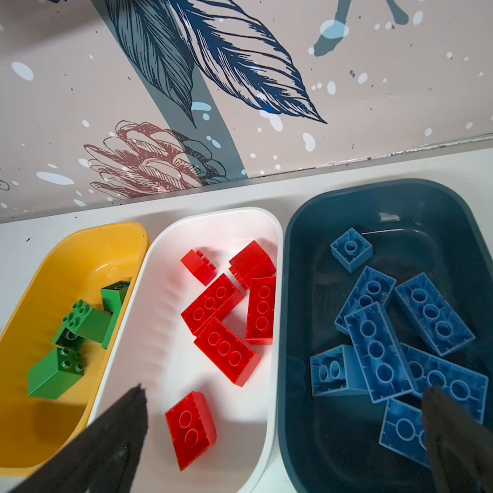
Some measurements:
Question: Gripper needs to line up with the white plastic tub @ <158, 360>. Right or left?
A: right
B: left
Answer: B: left

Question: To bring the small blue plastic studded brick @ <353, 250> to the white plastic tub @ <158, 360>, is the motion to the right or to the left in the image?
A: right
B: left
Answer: B: left

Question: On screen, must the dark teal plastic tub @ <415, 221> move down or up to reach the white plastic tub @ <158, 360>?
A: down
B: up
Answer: A: down

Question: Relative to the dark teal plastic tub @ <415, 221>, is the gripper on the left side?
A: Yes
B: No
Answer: A: Yes

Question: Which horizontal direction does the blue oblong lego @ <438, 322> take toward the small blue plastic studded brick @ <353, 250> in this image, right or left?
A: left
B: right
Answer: A: left

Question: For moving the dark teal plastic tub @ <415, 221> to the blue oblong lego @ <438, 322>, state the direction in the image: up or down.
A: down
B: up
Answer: A: down

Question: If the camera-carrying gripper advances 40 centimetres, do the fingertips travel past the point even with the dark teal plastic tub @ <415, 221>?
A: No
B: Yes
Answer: B: Yes

